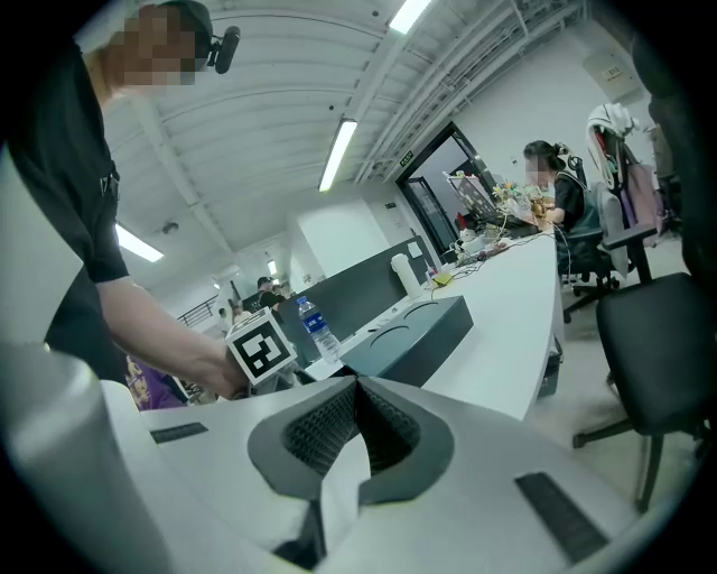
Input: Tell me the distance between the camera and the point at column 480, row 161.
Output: 2.22 metres
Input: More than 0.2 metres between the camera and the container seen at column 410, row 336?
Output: yes
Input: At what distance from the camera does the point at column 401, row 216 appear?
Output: 3.61 metres
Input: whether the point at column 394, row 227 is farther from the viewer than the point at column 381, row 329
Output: yes
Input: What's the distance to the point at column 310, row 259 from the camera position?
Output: 2.84 metres
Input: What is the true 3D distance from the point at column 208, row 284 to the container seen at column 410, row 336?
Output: 4.06 metres
